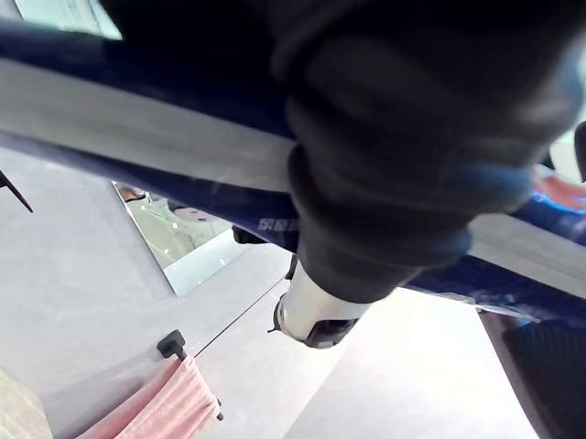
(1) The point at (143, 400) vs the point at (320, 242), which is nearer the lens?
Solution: the point at (320, 242)
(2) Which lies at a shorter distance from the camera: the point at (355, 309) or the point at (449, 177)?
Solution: the point at (449, 177)
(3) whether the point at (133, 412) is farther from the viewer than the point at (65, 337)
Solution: yep
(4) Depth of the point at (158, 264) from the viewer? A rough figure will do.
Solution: 60 centimeters
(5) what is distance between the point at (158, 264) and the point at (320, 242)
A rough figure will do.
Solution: 62 centimeters
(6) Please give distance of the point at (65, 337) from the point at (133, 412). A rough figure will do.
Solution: 22 centimeters
